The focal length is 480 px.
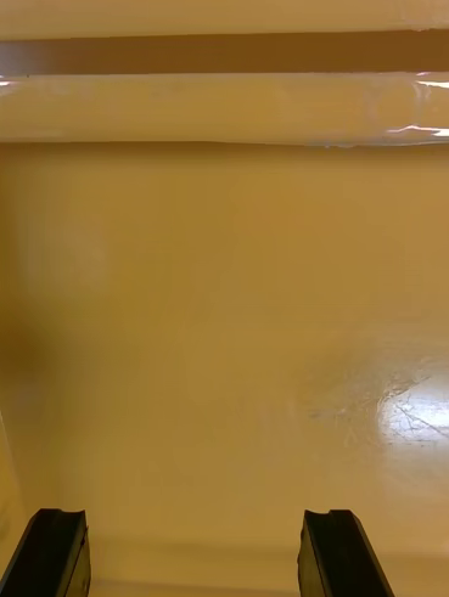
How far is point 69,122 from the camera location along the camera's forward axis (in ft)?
0.366

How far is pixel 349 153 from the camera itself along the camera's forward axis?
0.178 metres

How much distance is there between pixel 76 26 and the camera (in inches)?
4.04

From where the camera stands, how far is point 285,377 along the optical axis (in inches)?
8.71

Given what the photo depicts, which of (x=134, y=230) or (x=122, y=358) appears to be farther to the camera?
(x=122, y=358)

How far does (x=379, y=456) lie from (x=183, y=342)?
0.114m

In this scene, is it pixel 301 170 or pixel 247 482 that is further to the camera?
pixel 247 482

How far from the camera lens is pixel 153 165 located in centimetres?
18.1

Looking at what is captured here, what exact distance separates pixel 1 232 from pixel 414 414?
201 millimetres

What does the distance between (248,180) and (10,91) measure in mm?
95

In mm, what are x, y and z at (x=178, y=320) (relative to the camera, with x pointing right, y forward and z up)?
(-20, 210, -10)

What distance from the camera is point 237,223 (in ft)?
0.623

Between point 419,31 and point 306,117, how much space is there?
1.13 inches

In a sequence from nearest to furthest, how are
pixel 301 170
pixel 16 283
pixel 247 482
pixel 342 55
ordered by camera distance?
1. pixel 342 55
2. pixel 301 170
3. pixel 16 283
4. pixel 247 482

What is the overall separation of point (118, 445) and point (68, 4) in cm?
19.9

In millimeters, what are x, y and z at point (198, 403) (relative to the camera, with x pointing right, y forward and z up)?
(-12, 229, -50)

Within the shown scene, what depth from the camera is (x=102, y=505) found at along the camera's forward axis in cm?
26.2

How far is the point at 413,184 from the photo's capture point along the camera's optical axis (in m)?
0.182

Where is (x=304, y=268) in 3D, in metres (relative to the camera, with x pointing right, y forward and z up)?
(0.032, 0.198, 0.012)

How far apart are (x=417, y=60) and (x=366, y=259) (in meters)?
0.097

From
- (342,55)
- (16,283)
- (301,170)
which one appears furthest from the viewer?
(16,283)

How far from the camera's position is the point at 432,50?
106mm

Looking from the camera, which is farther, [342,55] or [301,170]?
[301,170]
